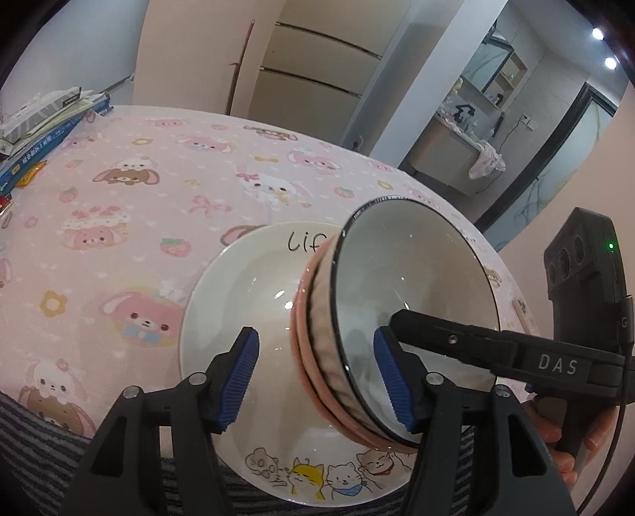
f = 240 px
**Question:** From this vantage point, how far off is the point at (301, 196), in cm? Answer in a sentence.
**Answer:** The depth of the point at (301, 196) is 29.6 centimetres.

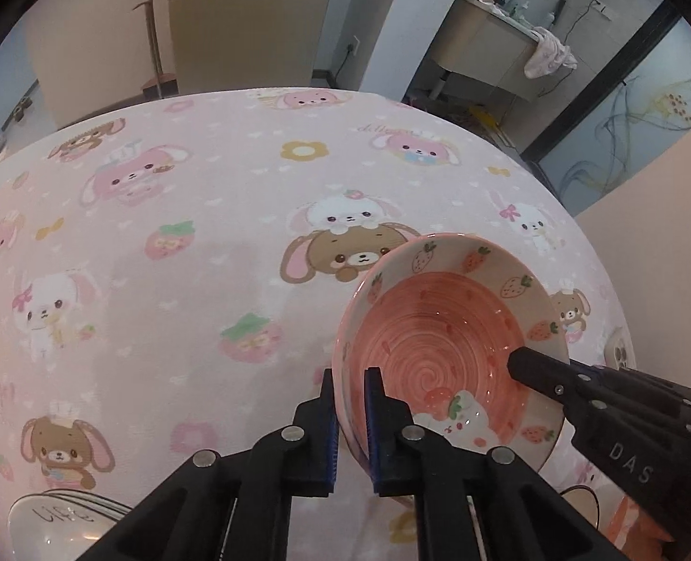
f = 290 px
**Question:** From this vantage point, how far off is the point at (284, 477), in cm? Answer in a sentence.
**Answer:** The depth of the point at (284, 477) is 6.1 centimetres.

